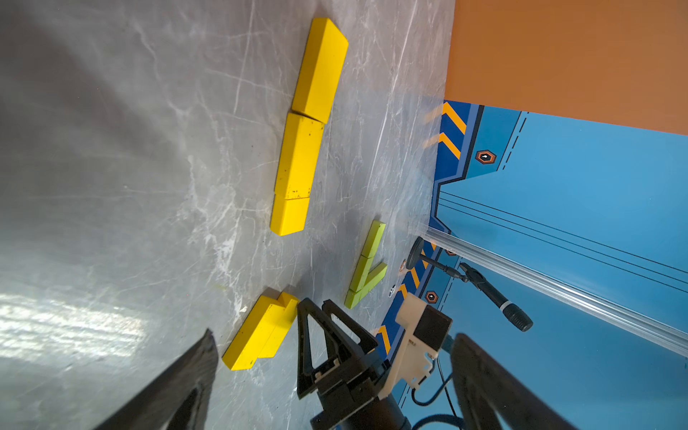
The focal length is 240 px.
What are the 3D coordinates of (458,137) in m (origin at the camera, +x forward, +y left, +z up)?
(0.580, -0.293, 0.167)

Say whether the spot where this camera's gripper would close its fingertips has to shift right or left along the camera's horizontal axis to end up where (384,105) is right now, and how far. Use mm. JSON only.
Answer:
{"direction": "right", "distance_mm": 59}

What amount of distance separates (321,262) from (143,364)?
186 mm

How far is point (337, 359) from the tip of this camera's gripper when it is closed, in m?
0.16

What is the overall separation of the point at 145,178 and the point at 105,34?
56mm

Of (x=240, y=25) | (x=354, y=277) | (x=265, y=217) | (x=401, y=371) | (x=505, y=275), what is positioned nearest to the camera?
(x=240, y=25)

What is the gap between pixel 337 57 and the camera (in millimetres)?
181

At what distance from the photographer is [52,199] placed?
9.7cm

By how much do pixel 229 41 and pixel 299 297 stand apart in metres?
0.24

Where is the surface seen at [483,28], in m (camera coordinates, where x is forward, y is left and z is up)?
(0.389, -0.239, 0.277)

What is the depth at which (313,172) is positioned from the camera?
0.20 metres

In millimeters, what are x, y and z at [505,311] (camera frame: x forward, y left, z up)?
(663, -465, -258)

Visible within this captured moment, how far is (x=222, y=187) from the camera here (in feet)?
0.51

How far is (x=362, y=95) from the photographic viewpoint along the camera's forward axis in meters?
0.25

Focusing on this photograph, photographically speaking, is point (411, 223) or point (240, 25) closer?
point (240, 25)

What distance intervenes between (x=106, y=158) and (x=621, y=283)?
1.04 meters

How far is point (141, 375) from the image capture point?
15.5 centimetres

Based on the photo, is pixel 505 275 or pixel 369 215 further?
pixel 505 275

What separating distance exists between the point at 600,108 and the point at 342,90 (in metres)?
0.45

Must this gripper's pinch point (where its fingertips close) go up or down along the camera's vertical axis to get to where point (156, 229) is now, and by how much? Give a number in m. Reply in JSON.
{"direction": "up", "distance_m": 0.041}

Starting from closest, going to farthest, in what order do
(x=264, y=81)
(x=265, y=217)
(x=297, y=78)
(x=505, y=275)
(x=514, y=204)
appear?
(x=264, y=81) < (x=297, y=78) < (x=265, y=217) < (x=514, y=204) < (x=505, y=275)

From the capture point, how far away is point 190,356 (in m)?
0.08

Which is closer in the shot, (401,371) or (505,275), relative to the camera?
(401,371)

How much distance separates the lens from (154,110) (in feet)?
0.37

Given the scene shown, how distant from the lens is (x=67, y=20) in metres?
0.09

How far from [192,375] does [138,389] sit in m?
0.13

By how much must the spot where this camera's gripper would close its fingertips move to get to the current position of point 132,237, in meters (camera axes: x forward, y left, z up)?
(0.029, 0.106, 0.038)
